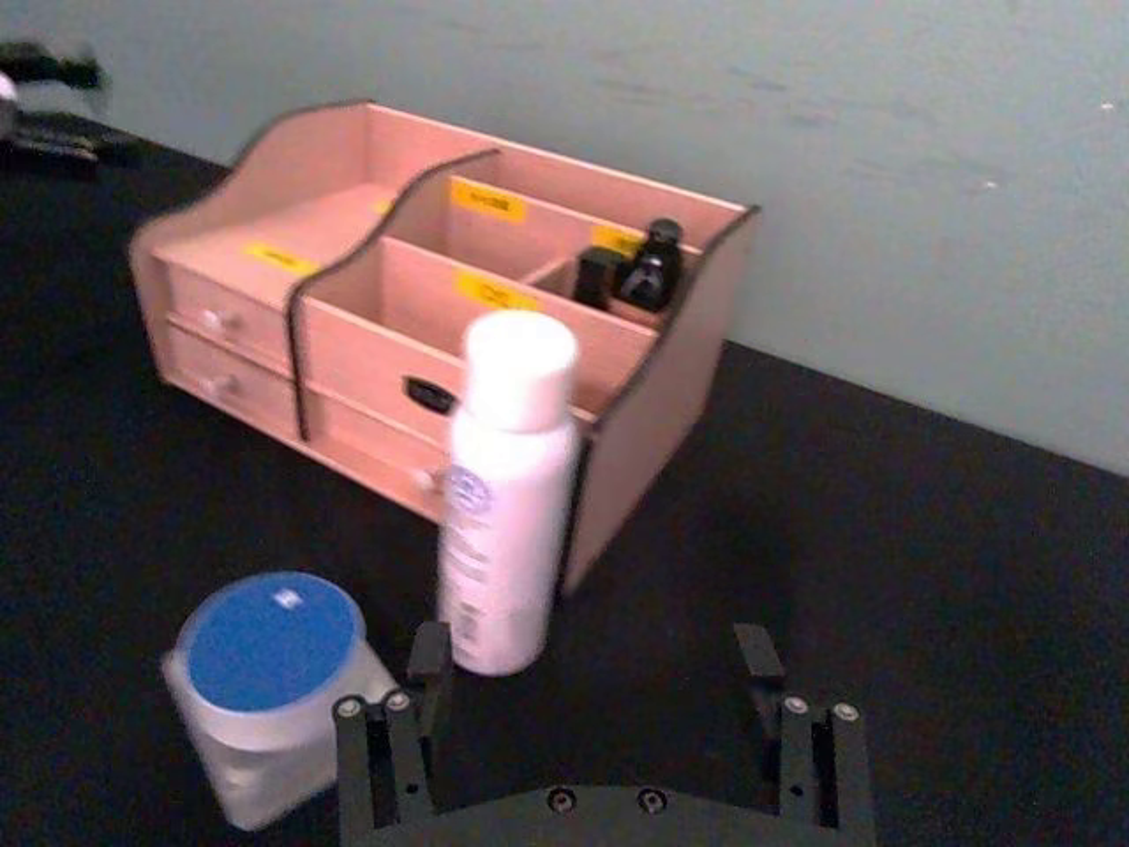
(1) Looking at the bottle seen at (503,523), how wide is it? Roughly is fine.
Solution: 44 mm
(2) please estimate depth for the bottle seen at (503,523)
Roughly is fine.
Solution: 231 mm
